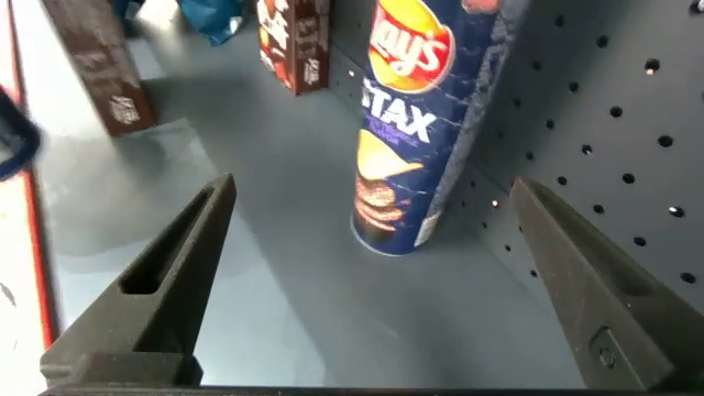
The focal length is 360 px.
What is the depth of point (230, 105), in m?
0.406
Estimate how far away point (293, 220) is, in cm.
31.5
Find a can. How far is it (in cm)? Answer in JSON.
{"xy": [441, 40], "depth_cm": 15.3}
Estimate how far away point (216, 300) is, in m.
0.260
